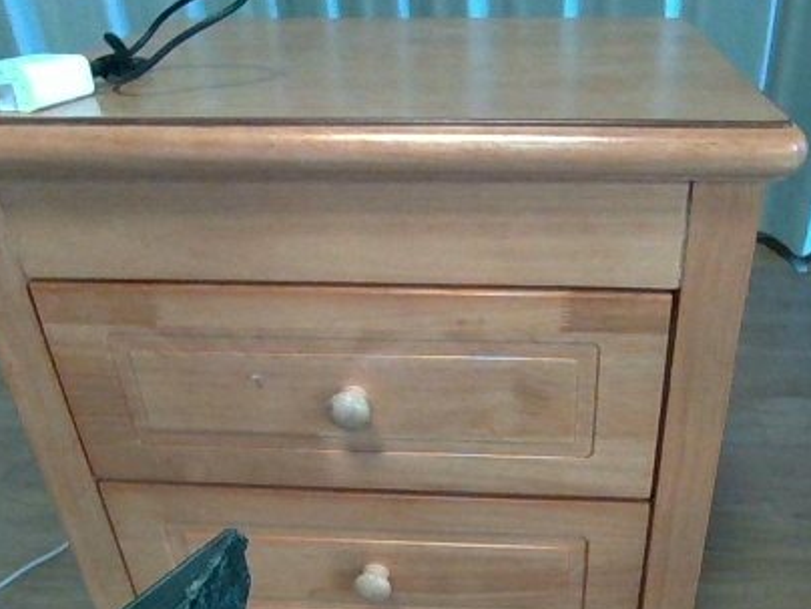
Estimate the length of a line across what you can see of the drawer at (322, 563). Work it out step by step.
True size ~ 36.8 cm
Edges: (124, 556), (640, 576)
Apparent size = sqrt((640 - 124)**2 + (576 - 556)**2) = 516 px
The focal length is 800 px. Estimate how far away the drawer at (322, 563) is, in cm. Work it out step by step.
Depth = focal length * true size / apparent size = 800 * 36.8 / 516 = 57.1 cm
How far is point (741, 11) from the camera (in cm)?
122.0
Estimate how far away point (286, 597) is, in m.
0.585
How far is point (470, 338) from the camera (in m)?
0.458
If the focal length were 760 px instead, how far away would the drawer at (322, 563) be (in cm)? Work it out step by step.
Depth = focal length * true size / apparent size = 760 * 36.8 / 516 = 54.2 cm
